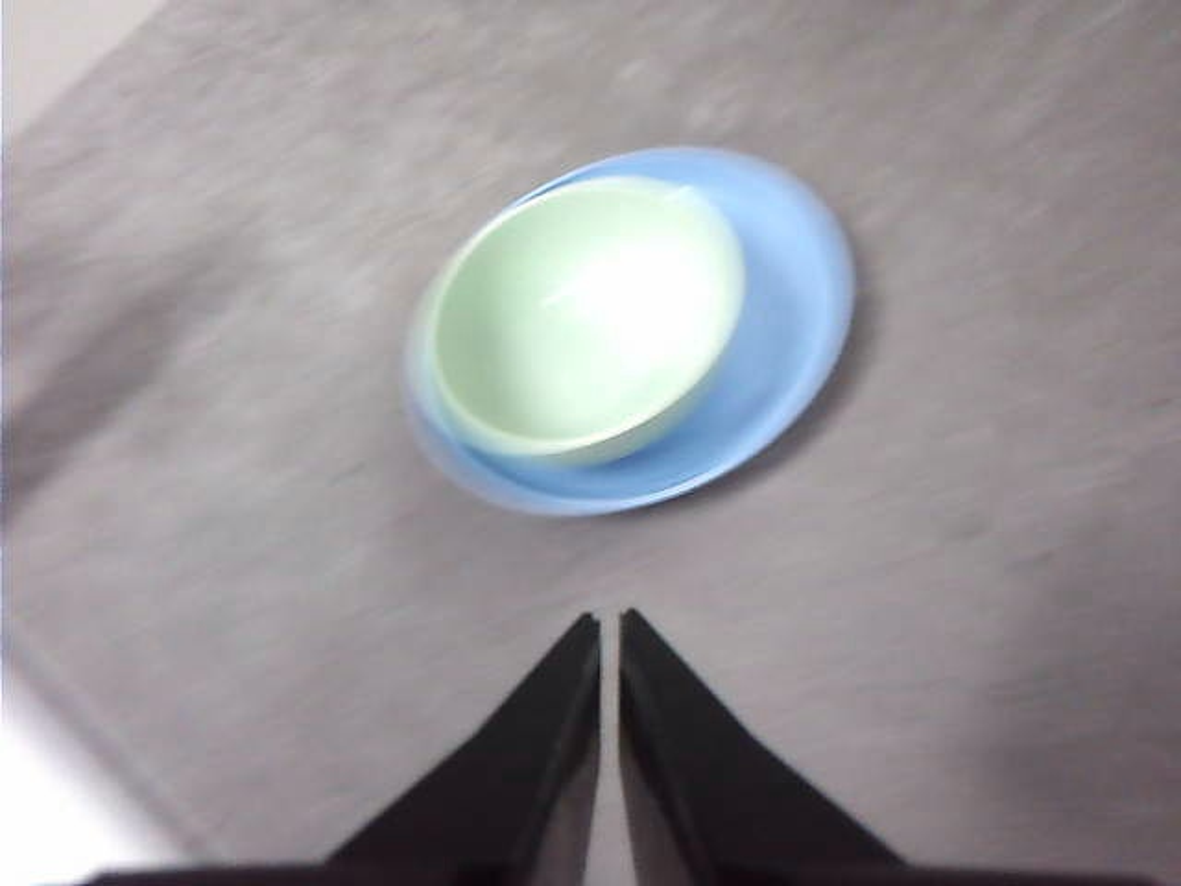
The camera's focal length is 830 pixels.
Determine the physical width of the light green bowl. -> 0.139 m
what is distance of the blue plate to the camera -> 0.376 m
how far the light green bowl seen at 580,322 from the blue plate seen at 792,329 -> 0.100 m
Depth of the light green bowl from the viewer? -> 0.402 m
